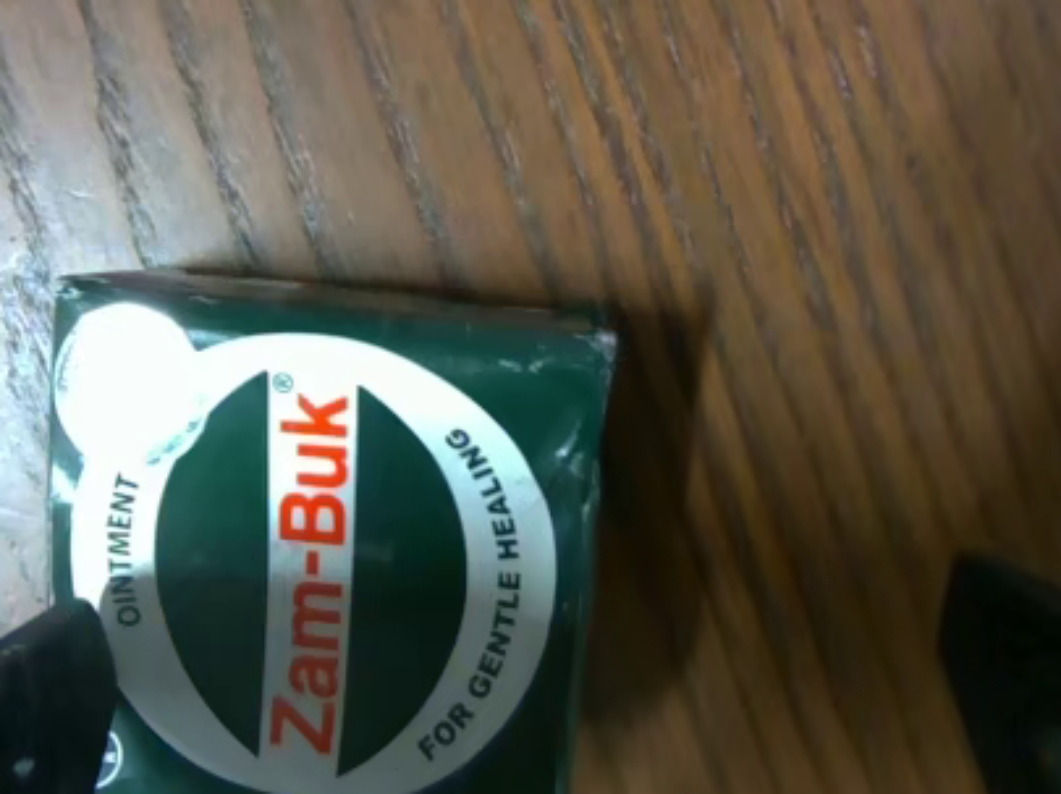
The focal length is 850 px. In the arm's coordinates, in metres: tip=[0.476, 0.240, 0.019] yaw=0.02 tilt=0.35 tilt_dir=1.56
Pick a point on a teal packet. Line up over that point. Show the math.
Teal packet: at (326, 444)
Where the gripper would land: (493, 649)
Error right in the image ≈ -0.018 m
Error up in the image ≈ 0.023 m
Image right, in the arm's axes = (cos(yaw), sin(yaw)) = (cos(0.02), sin(0.02)) = (1.000, 0.020)
Image up, in the arm's axes = (-sin(yaw), cos(yaw)) = (-0.020, 1.000)
Move = error right × image right + error up × image up = -0.018 × (1.000, 0.020) + 0.023 × (-0.020, 1.000) = (-0.018, 0.023) m
New position = tip + move = (0.476, 0.240) + (-0.018, 0.023) = (0.458, 0.263) m
Distance to move = √((-0.018)² + 0.023²) = 0.029 m
Lined up before the move (within 0.02 m)? 0.029 ≥ 0.02, so no
